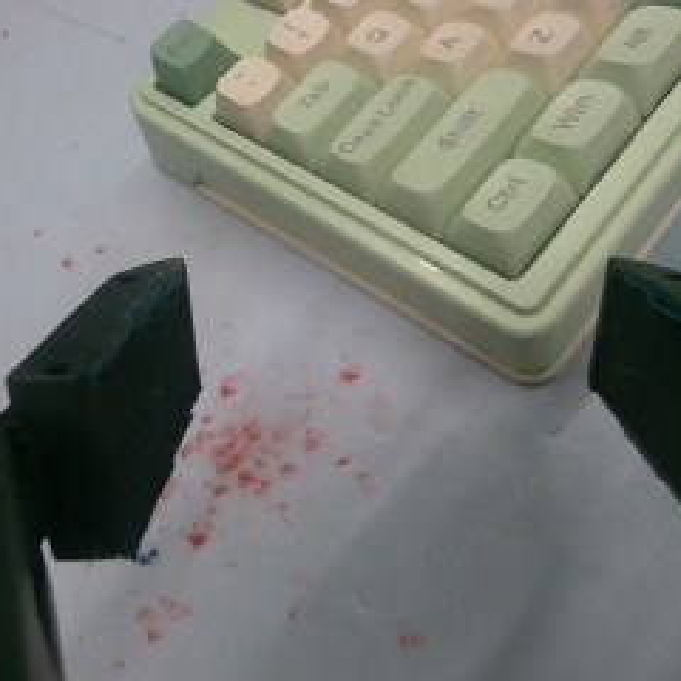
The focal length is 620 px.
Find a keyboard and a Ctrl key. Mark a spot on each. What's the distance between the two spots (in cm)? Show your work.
Keyboard: at (469, 146), depth ~ 12.8 cm
Ctrl key: at (520, 205), depth ~ 11.9 cm
Offset across the image ~ 1.7 cm
Depth offset = 12.8 - 11.9 = 0.9 cm
Distance = sqrt(offset across the image**2 + depth offset**2) = sqrt(1.7**2 + 0.9**2) = 1.9 cm
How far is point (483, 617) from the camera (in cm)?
11.4
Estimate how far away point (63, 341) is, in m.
0.079
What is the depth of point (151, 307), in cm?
9.0
